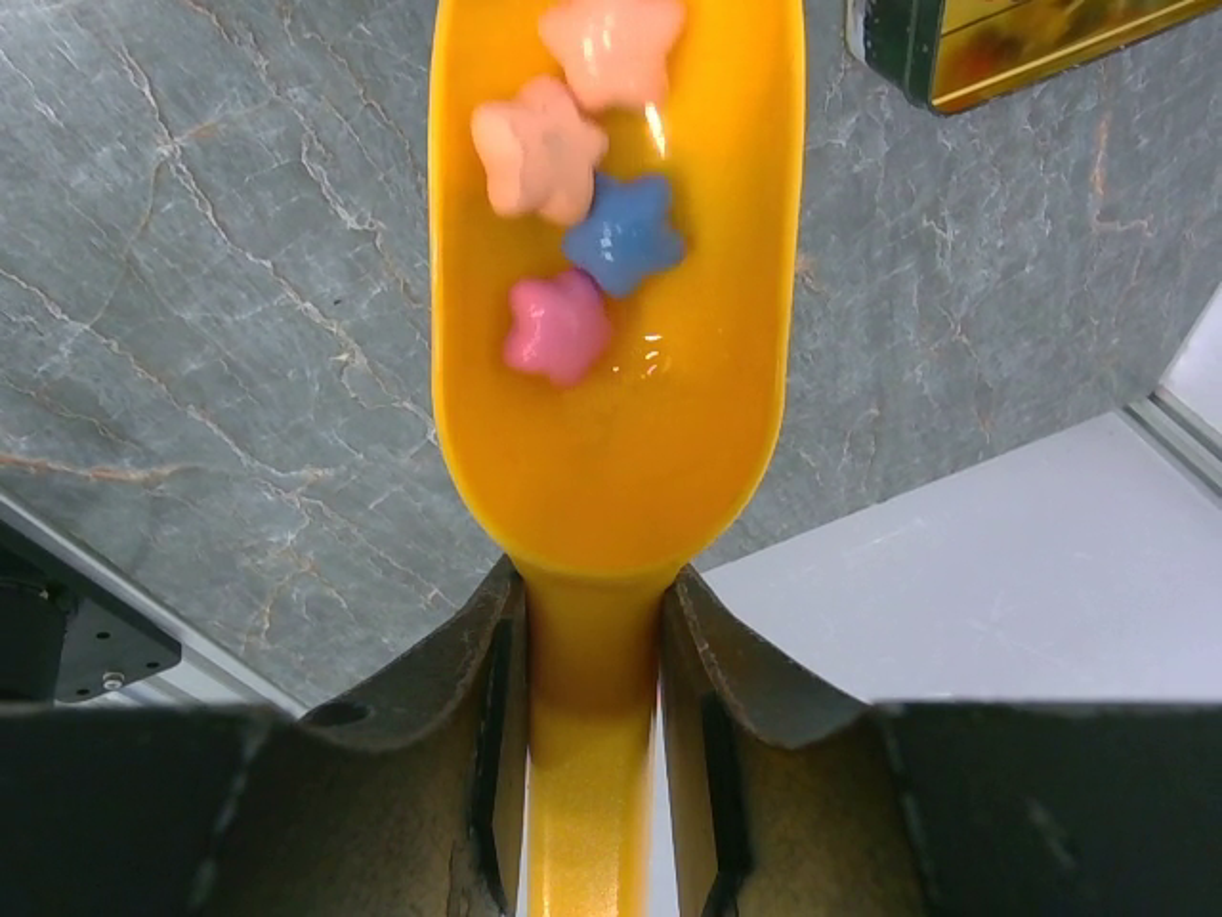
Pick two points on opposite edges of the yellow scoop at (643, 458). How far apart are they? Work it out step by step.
Real span ≈ 5.1 cm
Endpoints: (447, 458), (768, 458)
Span in pixels = 768 - 447 = 321 px
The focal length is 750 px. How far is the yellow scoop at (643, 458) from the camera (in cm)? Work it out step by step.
Depth = focal length × real span / span in pixels = 750 × 5.1 / 321 = 11.9 cm
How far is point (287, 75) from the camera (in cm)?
23.6
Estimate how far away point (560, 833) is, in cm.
12.9
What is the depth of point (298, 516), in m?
0.384
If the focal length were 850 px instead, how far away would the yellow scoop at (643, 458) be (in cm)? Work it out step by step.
Depth = focal length × real span / span in pixels = 850 × 5.1 / 321 = 13.5 cm
